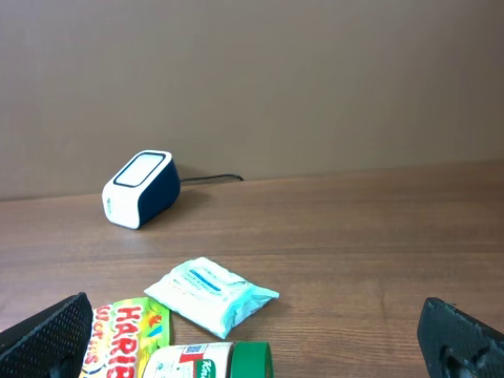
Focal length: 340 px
Along the tool axis, the wipes packet located at (203, 292) sits beyond the tool tip by 20cm.
The left/right displacement of the wipes packet located at (203, 292) relative to the tool tip is 5cm left.
